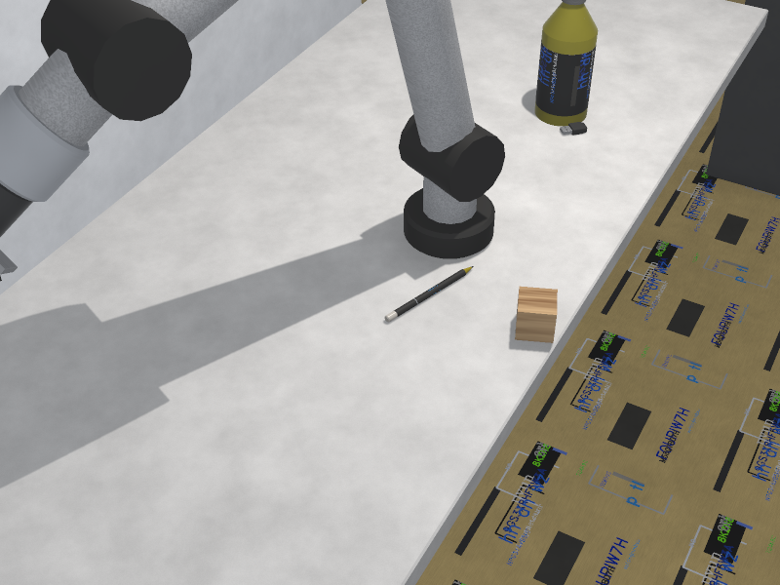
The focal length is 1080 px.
Depth reading at the plug at (573, 129)? 1.355 meters
How far back from the lens is the spot at (457, 151)? 1.090 meters
Please tell me the depth of the block at (536, 314) as seen from the camera. 1.057 meters
In this picture, how far from the camera is the pen at (427, 294)? 1.125 meters
Who's farther from the camera here, the spot at (564, 60) or the spot at (729, 254)? the spot at (729, 254)
Camera distance of the spot at (379, 150)? 1.337 meters
how far away is the spot at (406, 311) from the camera in this shot 1.112 meters
